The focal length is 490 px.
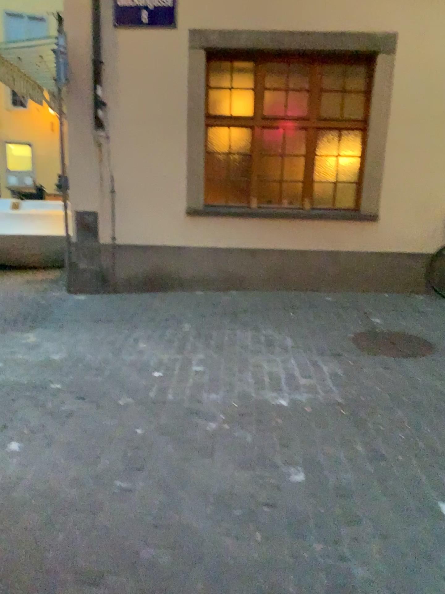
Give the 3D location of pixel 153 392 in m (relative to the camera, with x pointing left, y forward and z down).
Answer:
(0.47, 3.41, 0.70)

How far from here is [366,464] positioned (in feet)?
8.19

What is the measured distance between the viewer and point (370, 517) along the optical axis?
6.79 ft

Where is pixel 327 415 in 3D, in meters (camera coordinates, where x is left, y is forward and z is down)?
(-0.65, 3.06, 0.77)

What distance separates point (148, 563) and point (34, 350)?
2908 millimetres

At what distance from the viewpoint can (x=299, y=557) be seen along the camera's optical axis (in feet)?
6.07

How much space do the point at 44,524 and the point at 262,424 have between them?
1.33 m

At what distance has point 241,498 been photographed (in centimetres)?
219

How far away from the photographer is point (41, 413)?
122 inches

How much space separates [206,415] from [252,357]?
1.23 metres

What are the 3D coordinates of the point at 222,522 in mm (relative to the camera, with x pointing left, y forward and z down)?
(-4, 2037, 955)

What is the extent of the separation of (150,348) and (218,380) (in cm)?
103

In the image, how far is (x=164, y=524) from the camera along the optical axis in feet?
6.63

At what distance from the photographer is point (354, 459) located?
2.54 m

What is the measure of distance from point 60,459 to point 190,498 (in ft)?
2.50

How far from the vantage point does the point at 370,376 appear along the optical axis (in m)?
3.76

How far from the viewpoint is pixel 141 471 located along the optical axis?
240 centimetres
